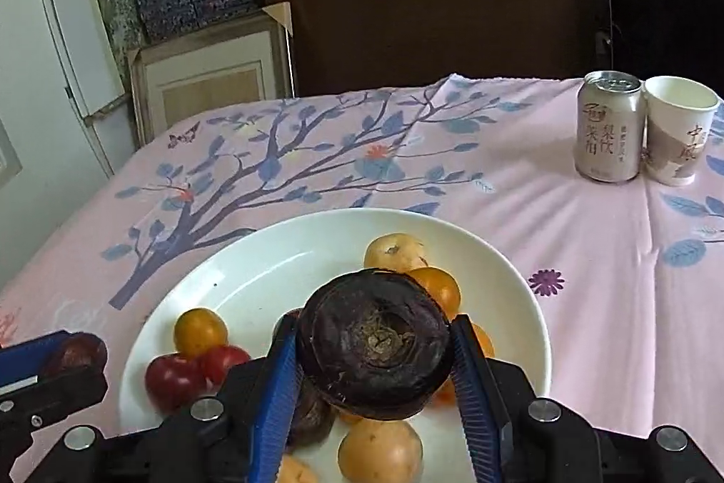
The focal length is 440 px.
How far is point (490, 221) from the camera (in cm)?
35.6
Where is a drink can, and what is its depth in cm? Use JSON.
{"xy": [610, 101], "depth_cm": 32.4}
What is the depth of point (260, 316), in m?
0.30
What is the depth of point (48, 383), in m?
0.13
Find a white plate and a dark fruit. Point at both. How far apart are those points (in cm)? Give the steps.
White plate: at (265, 276), depth ≈ 32.7 cm
Dark fruit: at (373, 336), depth ≈ 10.7 cm
Difference in the image plane ≈ 8.6 cm
Depth difference = 32.7 - 10.7 = 22.0 cm
Straight-line distance = √(difference in the image plane² + depth difference²) = √(8.6² + 22.0²) = 23.6 cm
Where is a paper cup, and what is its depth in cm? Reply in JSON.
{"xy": [678, 108], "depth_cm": 29.1}
